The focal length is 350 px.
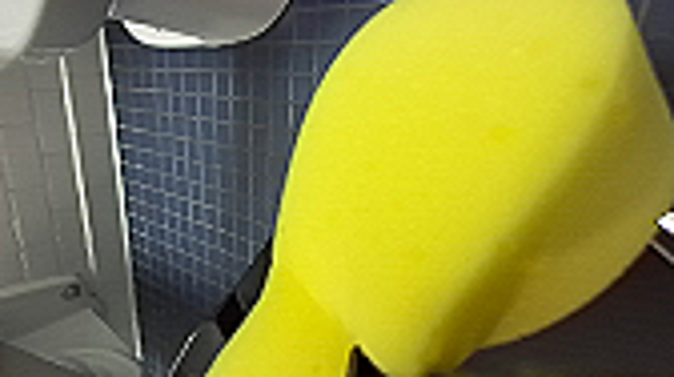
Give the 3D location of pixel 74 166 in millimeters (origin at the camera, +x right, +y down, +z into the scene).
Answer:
(-678, -68, 933)

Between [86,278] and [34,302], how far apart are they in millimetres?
131

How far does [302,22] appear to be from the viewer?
0.592 metres

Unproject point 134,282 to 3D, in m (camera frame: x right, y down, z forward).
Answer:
(-0.614, 0.290, 1.111)

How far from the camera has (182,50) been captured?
76.5cm

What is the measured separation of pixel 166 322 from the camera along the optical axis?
1.062 m

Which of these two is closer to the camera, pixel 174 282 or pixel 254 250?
pixel 254 250

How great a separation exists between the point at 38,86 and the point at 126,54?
0.717ft

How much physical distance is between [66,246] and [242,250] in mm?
553

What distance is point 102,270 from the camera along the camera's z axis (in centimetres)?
104.7

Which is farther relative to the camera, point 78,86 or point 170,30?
point 78,86

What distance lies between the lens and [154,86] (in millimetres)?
842

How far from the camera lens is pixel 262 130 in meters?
0.691

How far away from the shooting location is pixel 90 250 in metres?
1.011

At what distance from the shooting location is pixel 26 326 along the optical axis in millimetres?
901

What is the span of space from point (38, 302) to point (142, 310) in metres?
0.284

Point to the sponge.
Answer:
[471, 182]
